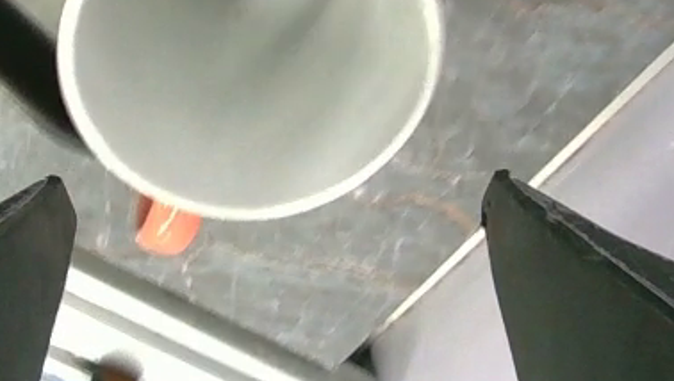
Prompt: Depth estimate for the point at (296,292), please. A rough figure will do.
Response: The camera is 0.34 meters from the point at (296,292).

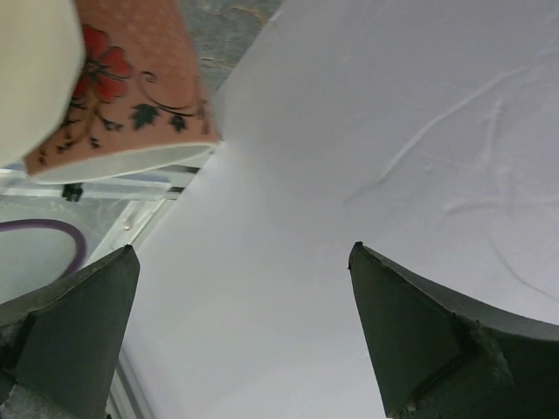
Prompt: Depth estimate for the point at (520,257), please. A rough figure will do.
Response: The camera is 0.25 meters from the point at (520,257).

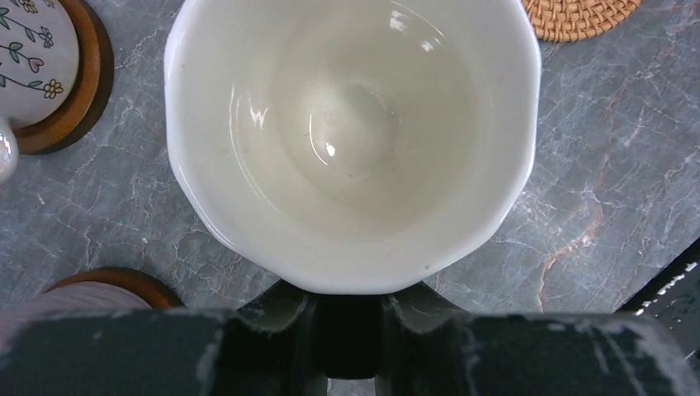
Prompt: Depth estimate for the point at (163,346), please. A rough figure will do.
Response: The camera is 0.03 meters from the point at (163,346).

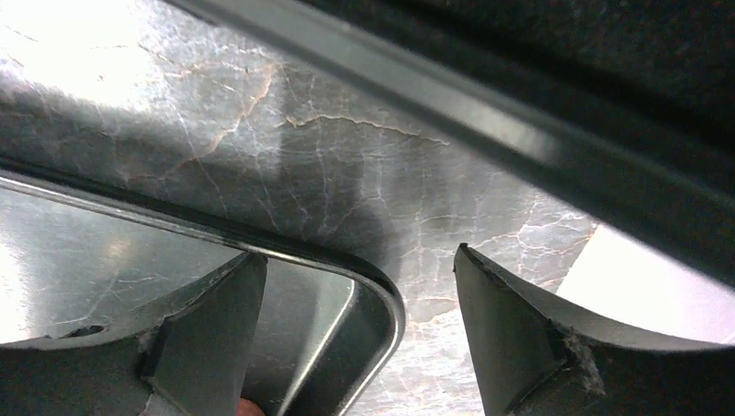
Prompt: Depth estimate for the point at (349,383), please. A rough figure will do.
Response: The camera is 0.18 meters from the point at (349,383).

